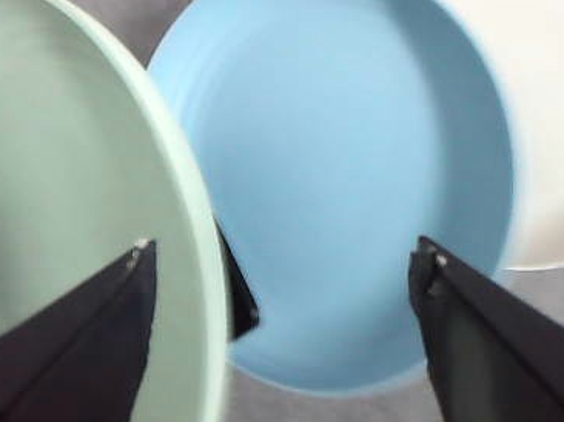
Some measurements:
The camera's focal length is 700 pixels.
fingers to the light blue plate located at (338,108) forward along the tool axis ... 20 cm
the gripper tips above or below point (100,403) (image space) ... above
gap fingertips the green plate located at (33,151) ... 16 cm
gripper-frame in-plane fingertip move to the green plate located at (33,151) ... left by 10 cm, down by 3 cm
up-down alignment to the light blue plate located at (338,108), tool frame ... down by 4 cm
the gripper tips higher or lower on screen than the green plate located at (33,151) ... lower
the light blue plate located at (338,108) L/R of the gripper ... right
